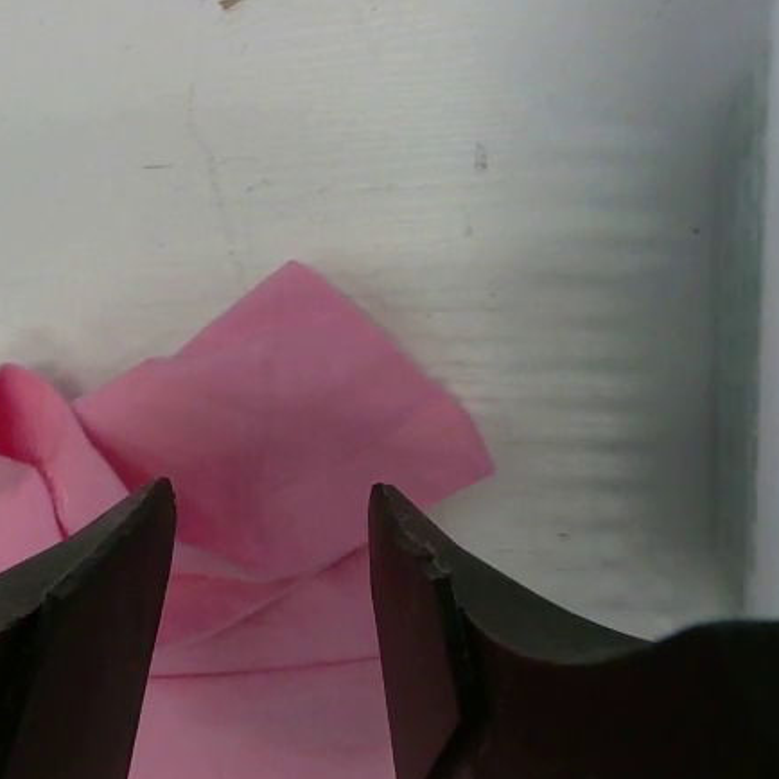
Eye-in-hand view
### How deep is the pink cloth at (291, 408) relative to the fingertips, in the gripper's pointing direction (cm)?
Roughly 4.1 centimeters.

